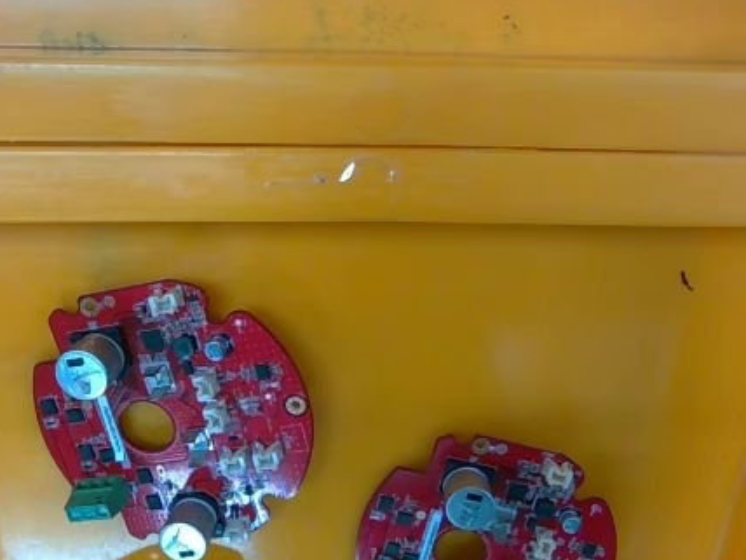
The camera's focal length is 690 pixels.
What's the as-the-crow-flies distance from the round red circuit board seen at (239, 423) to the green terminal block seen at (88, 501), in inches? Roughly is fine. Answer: 2 in.
